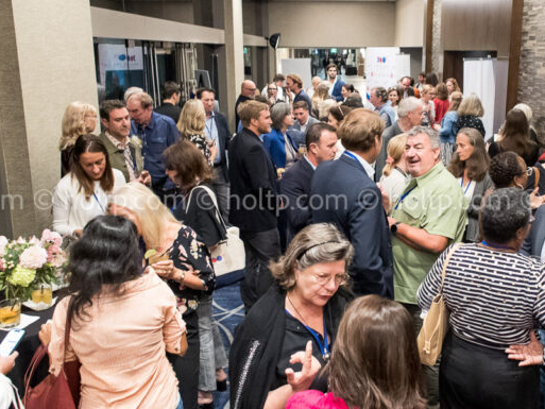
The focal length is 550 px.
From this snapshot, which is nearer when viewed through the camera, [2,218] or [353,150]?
[353,150]

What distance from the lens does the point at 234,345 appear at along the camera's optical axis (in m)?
1.94

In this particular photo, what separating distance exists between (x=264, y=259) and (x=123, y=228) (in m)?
2.26

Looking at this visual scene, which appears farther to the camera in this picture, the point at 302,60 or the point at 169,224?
the point at 302,60

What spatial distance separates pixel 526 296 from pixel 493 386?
38 cm

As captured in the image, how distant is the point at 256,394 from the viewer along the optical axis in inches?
71.9

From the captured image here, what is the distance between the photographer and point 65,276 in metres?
3.06

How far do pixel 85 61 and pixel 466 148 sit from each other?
364 cm

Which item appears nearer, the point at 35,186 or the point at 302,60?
the point at 35,186

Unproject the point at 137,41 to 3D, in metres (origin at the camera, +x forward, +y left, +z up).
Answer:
(7.81, 1.80, 2.23)

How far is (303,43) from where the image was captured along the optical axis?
21.8m

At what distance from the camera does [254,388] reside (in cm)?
184

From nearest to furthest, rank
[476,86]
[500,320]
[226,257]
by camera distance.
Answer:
[500,320], [226,257], [476,86]

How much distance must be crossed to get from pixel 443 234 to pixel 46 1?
12.3 feet

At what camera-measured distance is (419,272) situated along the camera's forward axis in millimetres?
3081

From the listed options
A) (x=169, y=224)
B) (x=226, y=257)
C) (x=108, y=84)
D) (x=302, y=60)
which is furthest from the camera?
(x=302, y=60)

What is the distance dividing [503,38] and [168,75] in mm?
5385

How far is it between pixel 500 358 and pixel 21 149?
12.8 feet

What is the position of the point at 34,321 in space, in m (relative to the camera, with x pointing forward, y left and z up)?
(2.76, 1.09, -0.55)

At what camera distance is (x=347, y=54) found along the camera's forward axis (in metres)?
24.9

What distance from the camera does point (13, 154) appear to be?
15.0ft

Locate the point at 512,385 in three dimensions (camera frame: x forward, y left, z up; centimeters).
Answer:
(200, -93, -70)

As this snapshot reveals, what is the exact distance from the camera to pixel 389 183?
361 cm
